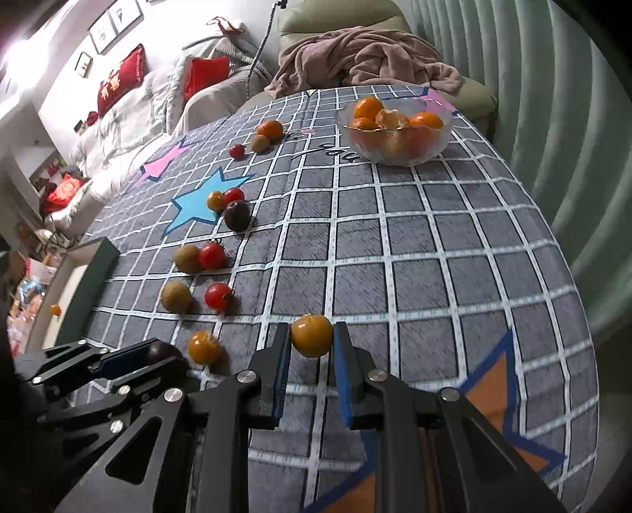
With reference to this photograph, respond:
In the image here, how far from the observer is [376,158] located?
21.7cm

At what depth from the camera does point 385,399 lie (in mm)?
66

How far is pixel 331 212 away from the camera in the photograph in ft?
0.65

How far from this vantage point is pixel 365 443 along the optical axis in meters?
0.10

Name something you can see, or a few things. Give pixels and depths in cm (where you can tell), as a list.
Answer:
- glass bowl (395,152)
- yellow-orange tomato (311,336): 11.1 cm
- pink blanket (363,59)

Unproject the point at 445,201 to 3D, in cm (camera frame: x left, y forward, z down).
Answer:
(-11.5, 17.7, -5.8)

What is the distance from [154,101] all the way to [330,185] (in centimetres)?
189.9

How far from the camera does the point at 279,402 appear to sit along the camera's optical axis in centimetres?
7.3

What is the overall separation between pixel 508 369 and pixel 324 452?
11.2 cm

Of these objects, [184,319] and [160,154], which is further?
[160,154]

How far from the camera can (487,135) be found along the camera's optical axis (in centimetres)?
60.4

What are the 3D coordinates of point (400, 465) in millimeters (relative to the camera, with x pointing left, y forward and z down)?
(-21, 40, 46)

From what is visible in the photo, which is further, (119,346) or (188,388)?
(119,346)

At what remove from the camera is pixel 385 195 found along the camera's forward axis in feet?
0.65

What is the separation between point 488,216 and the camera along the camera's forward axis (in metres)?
0.16

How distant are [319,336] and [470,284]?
0.340 feet

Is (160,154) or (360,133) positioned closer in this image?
(360,133)

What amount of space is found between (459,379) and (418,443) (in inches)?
3.09
